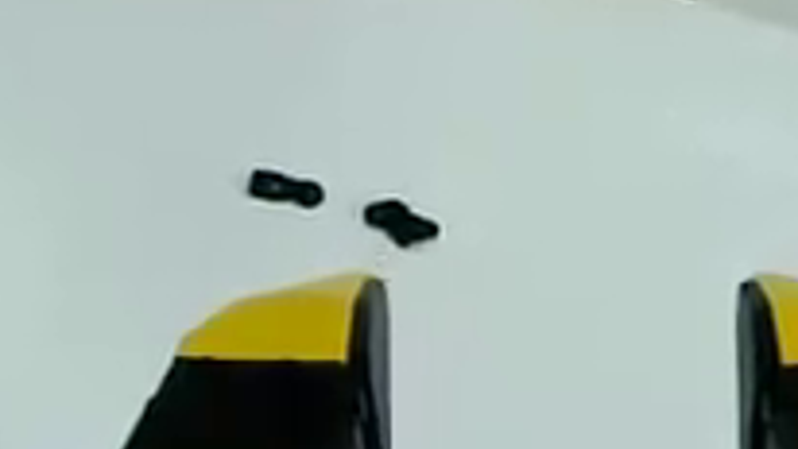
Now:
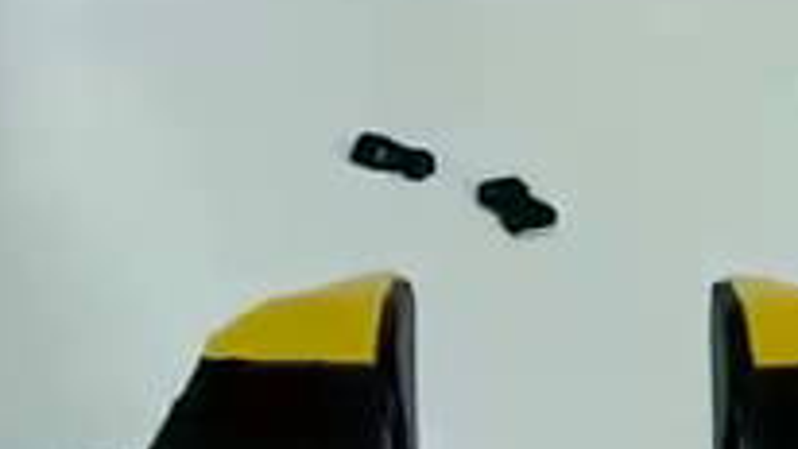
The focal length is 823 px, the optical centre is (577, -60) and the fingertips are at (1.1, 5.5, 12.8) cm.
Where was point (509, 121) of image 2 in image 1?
[380, 153]
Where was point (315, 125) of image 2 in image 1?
[208, 164]
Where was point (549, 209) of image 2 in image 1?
[430, 224]
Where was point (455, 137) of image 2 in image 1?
[335, 166]
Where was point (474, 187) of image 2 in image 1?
[361, 211]
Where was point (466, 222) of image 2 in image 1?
[359, 241]
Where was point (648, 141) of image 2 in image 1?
[508, 166]
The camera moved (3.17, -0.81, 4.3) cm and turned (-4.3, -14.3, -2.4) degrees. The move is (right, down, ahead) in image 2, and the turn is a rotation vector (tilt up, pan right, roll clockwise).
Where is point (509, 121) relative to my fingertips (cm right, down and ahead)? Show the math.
Same point in image 1: (380, 153)
Lens distortion: too large to triangulate
Estimated depth ≈ 37.4 cm
Right of the camera ≈ -3.1 cm
Down from the camera ≈ 8.4 cm
From the fingertips = (right, down, depth) - fingertips = (-3.1, 8.4, 37.4) - (1.1, 5.5, 12.8) = (-4.2, 2.9, 24.6) cm
Is that point where the fingertips would close? no
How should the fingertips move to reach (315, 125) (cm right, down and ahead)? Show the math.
Same point in image 1: (208, 164)
Lens distortion: too large to triangulate
Estimated depth ≈ 32.8 cm
Right of the camera ≈ -11.0 cm
Down from the camera ≈ 7.8 cm
From the fingertips = (right, down, depth) - fingertips = (-11.0, 7.8, 32.8) - (1.1, 5.5, 12.8) = (-12.1, 2.3, 20.0) cm
Is that point where the fingertips would close? no
